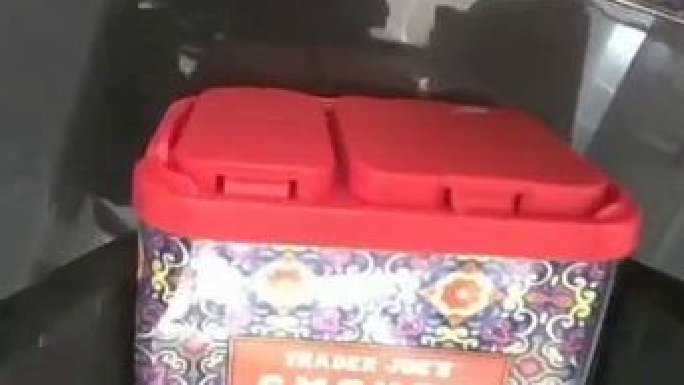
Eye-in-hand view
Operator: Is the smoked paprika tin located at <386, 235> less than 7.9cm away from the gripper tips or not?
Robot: Yes.
